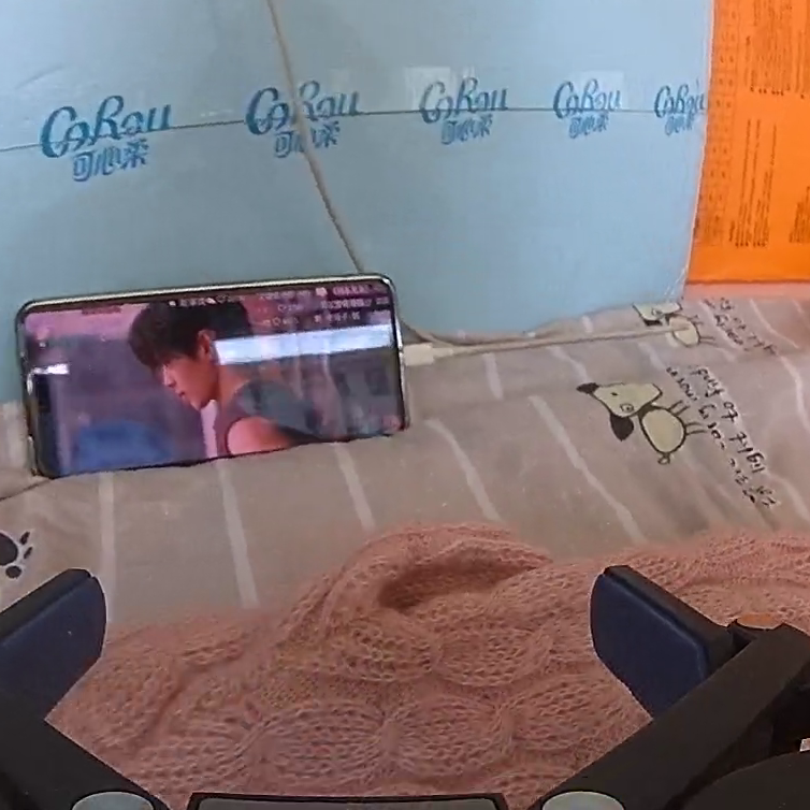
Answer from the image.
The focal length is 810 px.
length of the phone seen at 171,377 - 0.16 m
the phone seen at 171,377 camera depth - 0.31 m
the phone seen at 171,377 grip opening - 0.07 m
